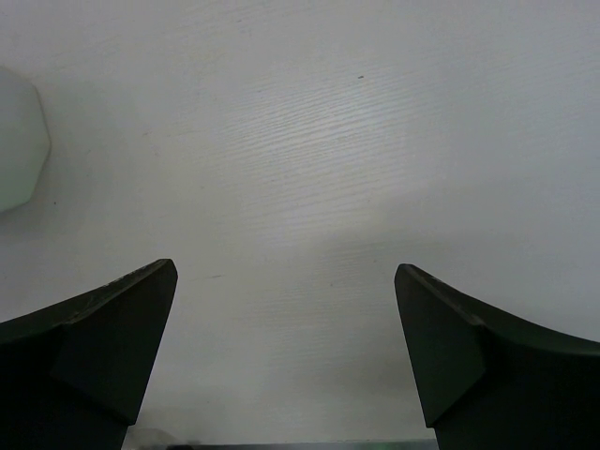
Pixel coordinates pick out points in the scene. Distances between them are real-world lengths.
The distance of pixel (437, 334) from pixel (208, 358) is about 280 millimeters.
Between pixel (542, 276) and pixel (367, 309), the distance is 133 millimeters.
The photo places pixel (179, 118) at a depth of 335 millimeters.
